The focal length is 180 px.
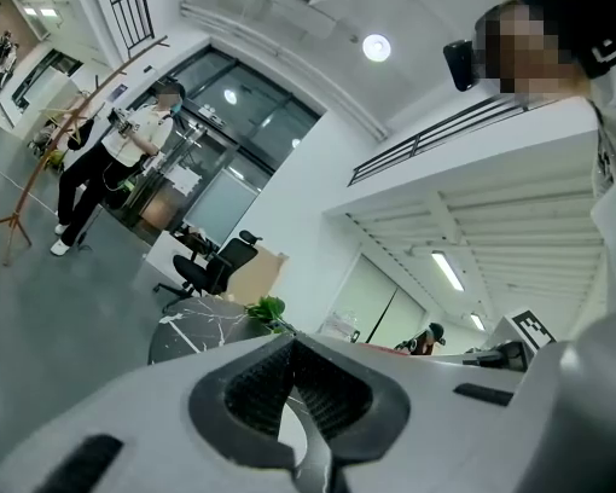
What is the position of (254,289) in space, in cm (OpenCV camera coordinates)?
(-91.0, 73.7, 298.0)

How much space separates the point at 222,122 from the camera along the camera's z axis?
2.993 metres

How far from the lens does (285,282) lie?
3.270 m

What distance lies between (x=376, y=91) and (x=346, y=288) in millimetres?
4352

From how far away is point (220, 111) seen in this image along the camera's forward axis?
10.111 feet

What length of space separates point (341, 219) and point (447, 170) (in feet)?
7.915

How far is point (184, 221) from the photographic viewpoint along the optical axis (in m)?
2.875

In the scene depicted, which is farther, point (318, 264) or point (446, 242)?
point (318, 264)

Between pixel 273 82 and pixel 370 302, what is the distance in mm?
5818

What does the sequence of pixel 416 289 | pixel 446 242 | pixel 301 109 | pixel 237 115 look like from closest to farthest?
pixel 446 242 < pixel 237 115 < pixel 301 109 < pixel 416 289

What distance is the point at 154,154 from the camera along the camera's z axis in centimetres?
108.6

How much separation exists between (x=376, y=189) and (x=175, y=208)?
10.991 ft

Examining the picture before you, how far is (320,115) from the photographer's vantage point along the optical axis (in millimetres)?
3900

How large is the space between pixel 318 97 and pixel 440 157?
337.7cm

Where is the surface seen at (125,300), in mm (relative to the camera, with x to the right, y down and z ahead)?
(-1549, 471, 1093)

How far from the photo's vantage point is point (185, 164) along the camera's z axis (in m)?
2.827

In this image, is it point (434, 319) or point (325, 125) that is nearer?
point (325, 125)

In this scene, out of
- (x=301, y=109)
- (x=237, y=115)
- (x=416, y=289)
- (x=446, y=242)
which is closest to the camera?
(x=446, y=242)

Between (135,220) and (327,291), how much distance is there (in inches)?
156.58

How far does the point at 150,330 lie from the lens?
1076mm

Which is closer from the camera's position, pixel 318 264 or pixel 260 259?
pixel 260 259

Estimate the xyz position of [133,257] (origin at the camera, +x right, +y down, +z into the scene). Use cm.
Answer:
(-227.6, 15.7, 179.0)

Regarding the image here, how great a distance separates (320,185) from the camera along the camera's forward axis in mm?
3536
